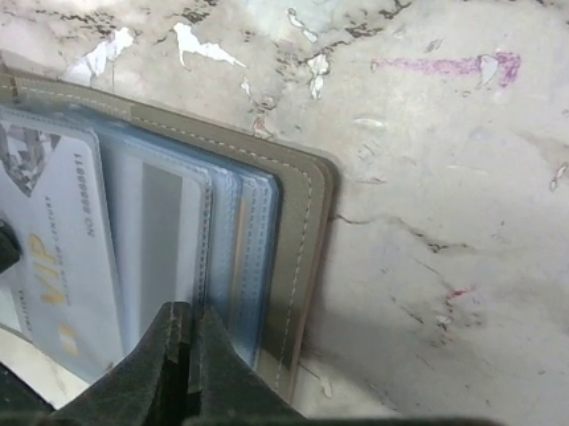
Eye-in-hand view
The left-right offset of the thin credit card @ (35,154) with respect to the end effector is 44 millimeters to the left.
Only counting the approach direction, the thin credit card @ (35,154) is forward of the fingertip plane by 38 millimeters.
